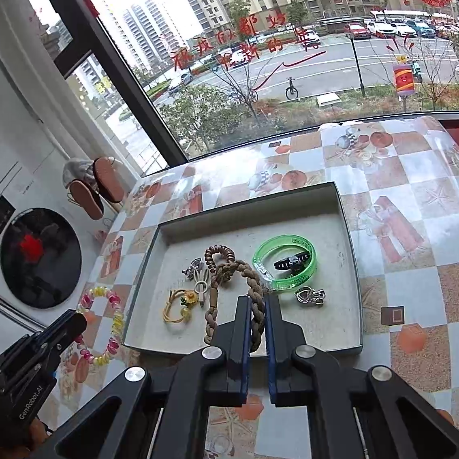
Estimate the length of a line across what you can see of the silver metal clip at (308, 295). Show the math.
Actual size ≈ 3.3 cm
Edges: (294, 293), (324, 298)
Apparent size = √((324 − 294)² + (298 − 293)²) = 30 px
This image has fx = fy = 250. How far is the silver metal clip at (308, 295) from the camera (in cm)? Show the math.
Depth = focal length × actual size / apparent size = 250 × 3.3 / 30 = 27.5 cm
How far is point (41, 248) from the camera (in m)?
0.903
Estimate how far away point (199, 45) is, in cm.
84.2
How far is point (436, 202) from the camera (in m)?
0.257
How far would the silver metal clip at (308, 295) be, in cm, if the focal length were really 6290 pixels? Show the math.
Depth = focal length × actual size / apparent size = 6290 × 3.3 / 30 = 691.9 cm
